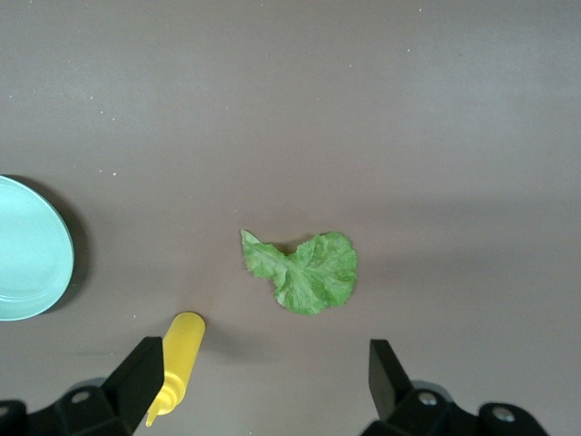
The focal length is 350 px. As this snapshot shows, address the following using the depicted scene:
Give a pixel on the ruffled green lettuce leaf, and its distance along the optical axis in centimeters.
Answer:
[309, 271], 47.5 centimeters

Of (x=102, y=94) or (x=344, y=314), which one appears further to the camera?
(x=344, y=314)

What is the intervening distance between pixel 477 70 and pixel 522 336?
390mm

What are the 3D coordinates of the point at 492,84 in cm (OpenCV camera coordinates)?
(25.1, -16.9, 43.8)

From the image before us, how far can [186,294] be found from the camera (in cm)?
49.5

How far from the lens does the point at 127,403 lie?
11.8 cm

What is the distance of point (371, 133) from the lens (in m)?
0.448

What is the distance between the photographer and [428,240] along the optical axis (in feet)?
1.586

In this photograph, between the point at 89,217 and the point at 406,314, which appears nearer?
the point at 89,217

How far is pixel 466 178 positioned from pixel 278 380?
39.7 centimetres

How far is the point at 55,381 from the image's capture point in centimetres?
52.3

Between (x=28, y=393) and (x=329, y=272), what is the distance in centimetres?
49.1

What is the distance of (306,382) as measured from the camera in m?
0.534

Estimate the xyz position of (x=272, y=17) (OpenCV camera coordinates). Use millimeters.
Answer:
(-24, -239, 414)

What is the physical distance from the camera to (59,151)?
0.443m

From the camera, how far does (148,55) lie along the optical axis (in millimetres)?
419

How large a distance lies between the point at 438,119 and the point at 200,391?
51.8cm
